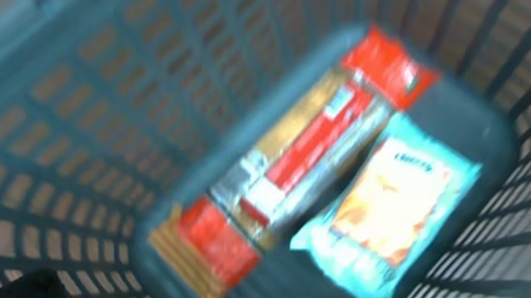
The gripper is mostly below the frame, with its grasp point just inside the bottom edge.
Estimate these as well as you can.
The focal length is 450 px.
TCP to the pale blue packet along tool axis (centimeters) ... 16
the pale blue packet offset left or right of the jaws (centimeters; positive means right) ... 5
